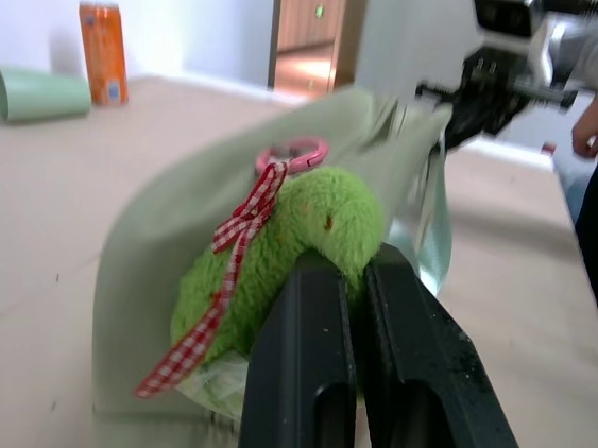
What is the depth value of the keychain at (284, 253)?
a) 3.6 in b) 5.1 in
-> a
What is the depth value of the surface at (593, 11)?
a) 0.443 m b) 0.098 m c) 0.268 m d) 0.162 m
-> c
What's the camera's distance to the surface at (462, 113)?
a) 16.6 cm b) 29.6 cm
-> b
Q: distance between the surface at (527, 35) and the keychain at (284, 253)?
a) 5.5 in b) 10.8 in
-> b
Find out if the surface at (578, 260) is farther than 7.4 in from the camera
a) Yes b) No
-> a
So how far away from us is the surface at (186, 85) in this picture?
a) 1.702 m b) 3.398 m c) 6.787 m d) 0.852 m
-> d
